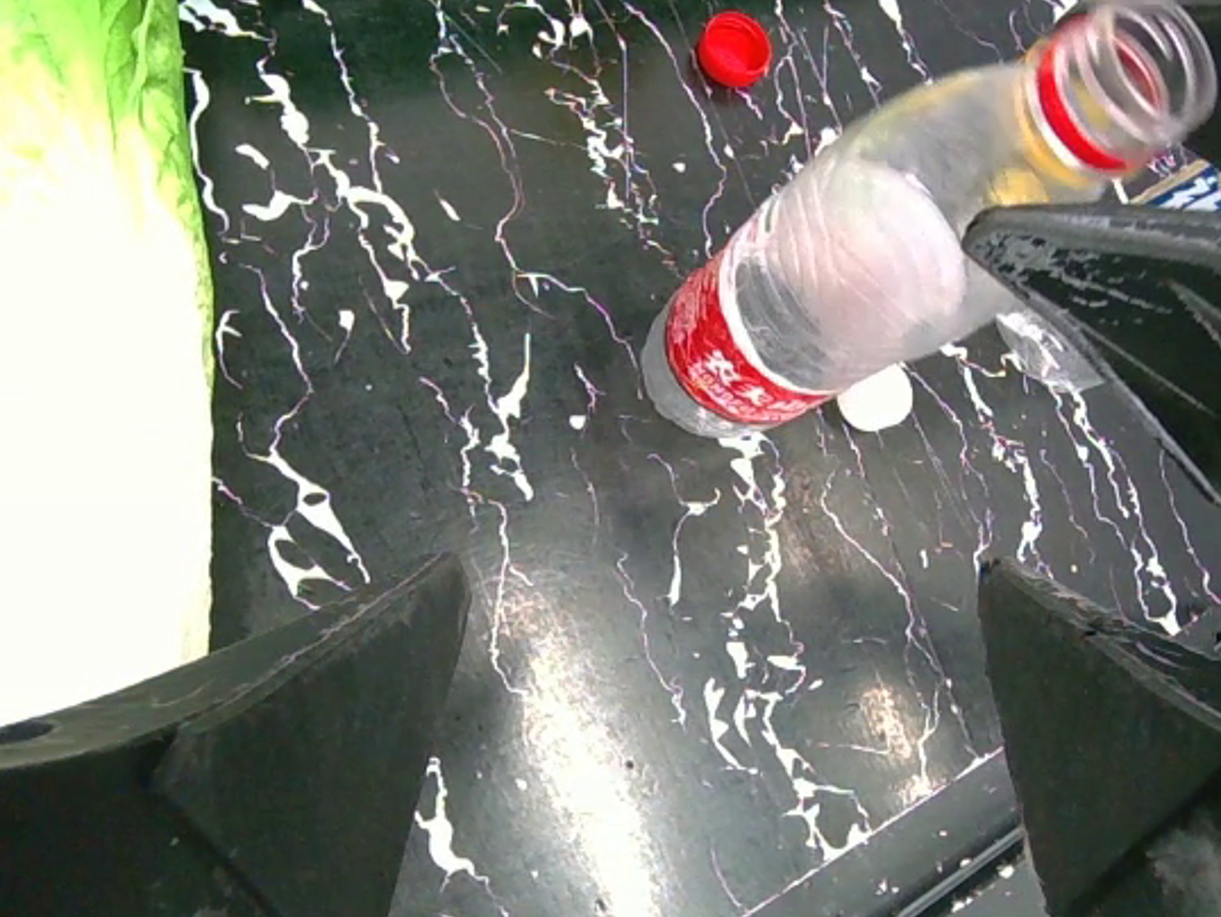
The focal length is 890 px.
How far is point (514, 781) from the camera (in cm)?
30.6
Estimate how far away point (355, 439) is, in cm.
30.9
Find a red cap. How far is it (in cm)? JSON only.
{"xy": [736, 53], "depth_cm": 40.5}
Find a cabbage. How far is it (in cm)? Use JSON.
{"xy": [100, 234], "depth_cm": 22.6}
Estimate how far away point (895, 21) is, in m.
0.456
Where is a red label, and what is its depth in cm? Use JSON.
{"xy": [711, 368], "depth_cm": 29.2}
